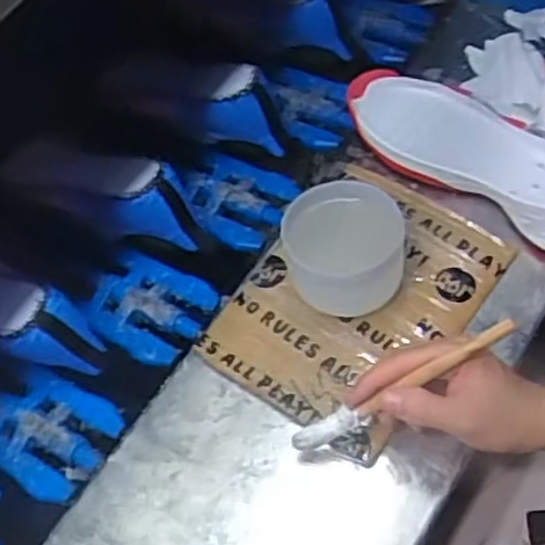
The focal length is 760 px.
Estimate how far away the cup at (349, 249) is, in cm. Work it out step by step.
Edge pixels: (343, 179), (344, 318)
Actual size ≈ 11.1 cm
Size in the image = √((344 − 343)² + (318 − 179)²) = 139 px
Depth = focal length × actual size ÷ size in the image = 760 × 11.1 ÷ 139 = 60.7 cm
